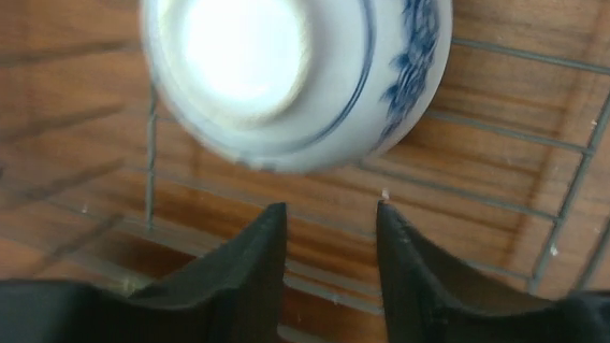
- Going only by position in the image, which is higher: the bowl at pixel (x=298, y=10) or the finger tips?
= the bowl at pixel (x=298, y=10)
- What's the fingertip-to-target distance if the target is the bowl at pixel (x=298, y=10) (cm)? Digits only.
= 6.8
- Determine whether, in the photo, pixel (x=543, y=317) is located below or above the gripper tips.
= below
